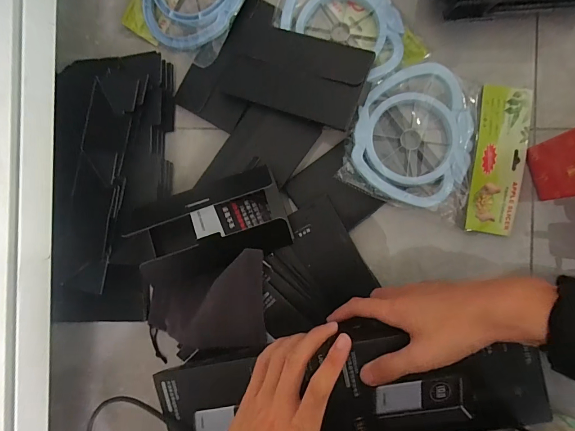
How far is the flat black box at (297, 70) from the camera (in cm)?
42.4
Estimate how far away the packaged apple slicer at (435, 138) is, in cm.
40.9
